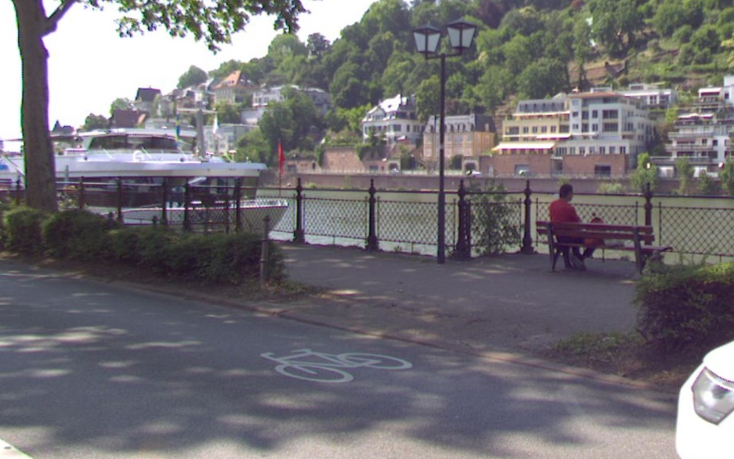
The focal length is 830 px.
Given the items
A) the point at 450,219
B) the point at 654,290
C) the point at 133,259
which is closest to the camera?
the point at 654,290

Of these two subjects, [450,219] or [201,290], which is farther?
[450,219]

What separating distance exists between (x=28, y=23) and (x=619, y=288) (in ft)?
53.2

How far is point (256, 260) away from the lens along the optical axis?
11.1 m

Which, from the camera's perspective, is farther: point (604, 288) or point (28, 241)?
point (28, 241)

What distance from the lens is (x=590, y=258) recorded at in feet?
39.7

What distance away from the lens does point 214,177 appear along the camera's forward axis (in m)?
45.4

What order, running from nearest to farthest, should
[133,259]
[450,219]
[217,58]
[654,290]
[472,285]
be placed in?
[654,290] → [472,285] → [133,259] → [450,219] → [217,58]

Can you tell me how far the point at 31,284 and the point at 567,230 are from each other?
25.5 ft

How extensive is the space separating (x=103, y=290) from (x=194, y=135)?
41.3 meters

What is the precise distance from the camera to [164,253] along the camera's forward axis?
12015mm

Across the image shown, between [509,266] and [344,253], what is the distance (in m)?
3.85

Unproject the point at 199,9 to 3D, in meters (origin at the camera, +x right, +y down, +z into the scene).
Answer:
(-5.66, -7.33, 28.91)

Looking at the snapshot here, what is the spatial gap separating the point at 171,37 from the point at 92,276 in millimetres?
17994

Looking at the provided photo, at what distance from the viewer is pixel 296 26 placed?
81.4ft

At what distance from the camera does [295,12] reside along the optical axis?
79.1ft

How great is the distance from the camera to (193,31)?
28400 millimetres

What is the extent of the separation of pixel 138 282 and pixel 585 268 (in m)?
6.43

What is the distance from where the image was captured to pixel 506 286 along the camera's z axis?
10.9 metres

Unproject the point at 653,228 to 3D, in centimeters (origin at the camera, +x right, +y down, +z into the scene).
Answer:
(382, 1, 1069)

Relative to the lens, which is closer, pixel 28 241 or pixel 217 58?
pixel 28 241

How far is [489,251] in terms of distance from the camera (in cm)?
1492

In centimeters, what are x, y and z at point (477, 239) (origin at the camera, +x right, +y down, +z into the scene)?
(197, 16, 1462)
